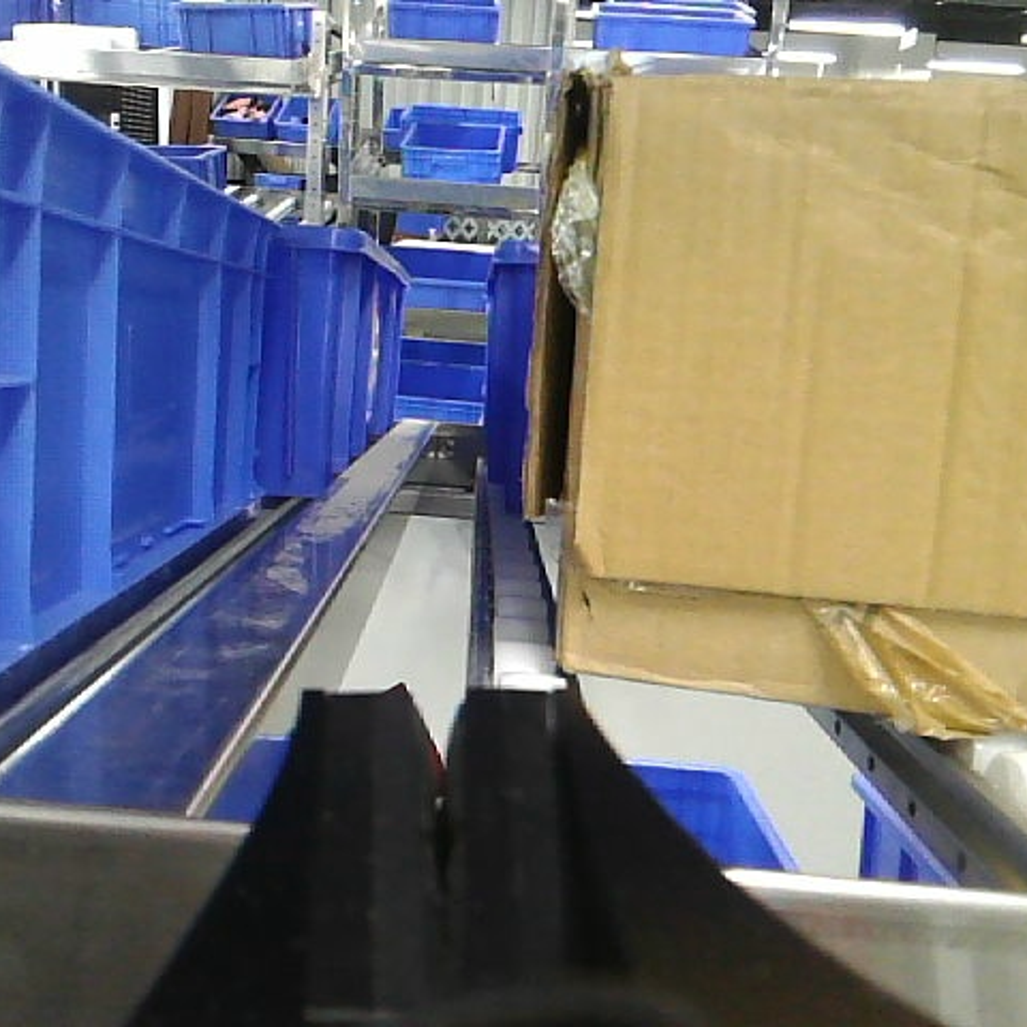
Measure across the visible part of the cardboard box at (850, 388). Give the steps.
Physical size ≈ 19.1 cm
Edges: (838, 707), (862, 80)
Size in the image = sqrt((862 - 838)^2 + (707 - 80)^2) = 627 px
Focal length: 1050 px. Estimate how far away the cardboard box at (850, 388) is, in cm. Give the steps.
Distance = focal length * physical size / size in the image = 1050 * 19.1 / 627 = 32.0 cm
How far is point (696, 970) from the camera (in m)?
0.067
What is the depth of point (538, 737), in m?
0.101
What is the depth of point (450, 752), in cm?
9.9
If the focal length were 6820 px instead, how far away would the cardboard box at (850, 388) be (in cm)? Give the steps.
Distance = focal length * physical size / size in the image = 6820 * 19.1 / 627 = 207.8 cm
